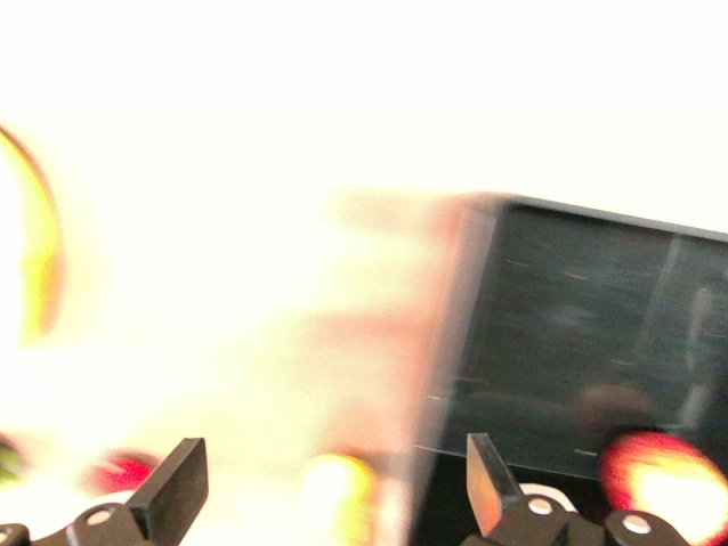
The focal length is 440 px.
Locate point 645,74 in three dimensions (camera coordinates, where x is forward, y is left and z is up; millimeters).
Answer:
(279, -179, 126)

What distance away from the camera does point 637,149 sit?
292 millimetres

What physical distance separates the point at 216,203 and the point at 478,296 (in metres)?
0.204

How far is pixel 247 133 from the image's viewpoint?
305 mm

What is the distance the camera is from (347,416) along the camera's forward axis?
1.205 feet

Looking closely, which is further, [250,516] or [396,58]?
[250,516]

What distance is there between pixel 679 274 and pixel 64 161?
451 millimetres

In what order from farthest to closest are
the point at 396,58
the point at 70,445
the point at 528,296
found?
the point at 70,445 > the point at 528,296 > the point at 396,58

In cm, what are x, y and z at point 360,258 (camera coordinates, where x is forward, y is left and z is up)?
(32.6, 0.3, 1.1)

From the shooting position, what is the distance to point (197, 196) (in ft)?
1.050

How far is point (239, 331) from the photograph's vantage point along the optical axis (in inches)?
13.78

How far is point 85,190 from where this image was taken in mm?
324

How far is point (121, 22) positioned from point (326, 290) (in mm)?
224

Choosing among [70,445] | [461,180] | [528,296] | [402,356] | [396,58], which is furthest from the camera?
[70,445]

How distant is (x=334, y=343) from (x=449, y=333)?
89 mm

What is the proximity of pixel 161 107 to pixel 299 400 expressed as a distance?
244 mm

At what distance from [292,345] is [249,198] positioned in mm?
119

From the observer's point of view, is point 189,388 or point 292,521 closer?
point 189,388

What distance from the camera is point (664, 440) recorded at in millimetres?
336

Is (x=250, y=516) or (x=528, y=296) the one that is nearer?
(x=528, y=296)

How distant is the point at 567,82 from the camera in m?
0.283

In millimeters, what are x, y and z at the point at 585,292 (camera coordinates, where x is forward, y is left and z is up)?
(323, -163, -14)

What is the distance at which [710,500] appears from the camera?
299 mm
